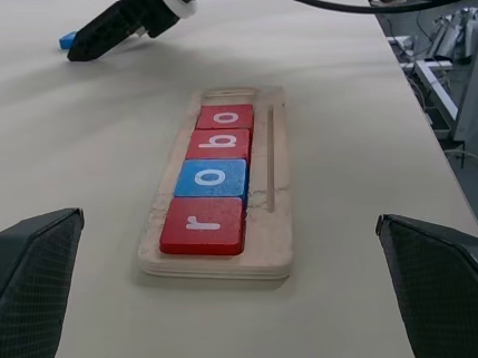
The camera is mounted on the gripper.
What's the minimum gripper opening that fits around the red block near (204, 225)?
0.032m.
